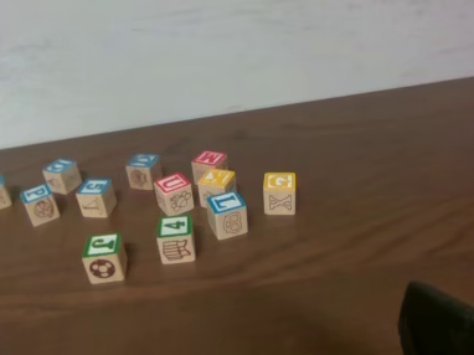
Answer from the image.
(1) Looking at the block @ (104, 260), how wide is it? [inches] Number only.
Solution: 1.4
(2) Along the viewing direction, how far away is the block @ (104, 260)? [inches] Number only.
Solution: 13.1
